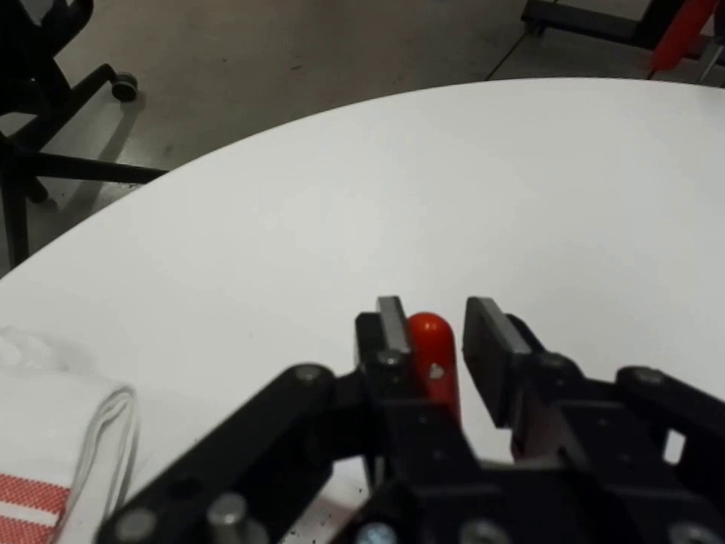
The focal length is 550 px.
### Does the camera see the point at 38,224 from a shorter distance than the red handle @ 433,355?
Nope.

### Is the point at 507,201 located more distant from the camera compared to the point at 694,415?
Yep.

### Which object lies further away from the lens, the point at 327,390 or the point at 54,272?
The point at 54,272.

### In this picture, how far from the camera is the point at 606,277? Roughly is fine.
315 millimetres.

